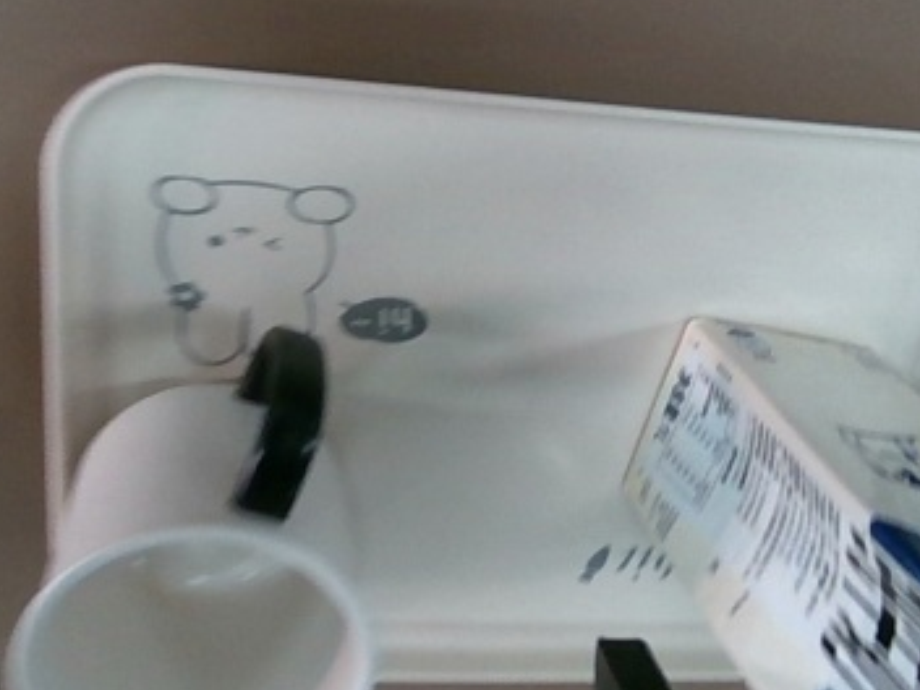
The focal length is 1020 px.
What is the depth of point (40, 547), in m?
0.350
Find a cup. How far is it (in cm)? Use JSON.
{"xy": [192, 652], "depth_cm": 33.6}
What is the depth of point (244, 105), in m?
0.294
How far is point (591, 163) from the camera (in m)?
0.312
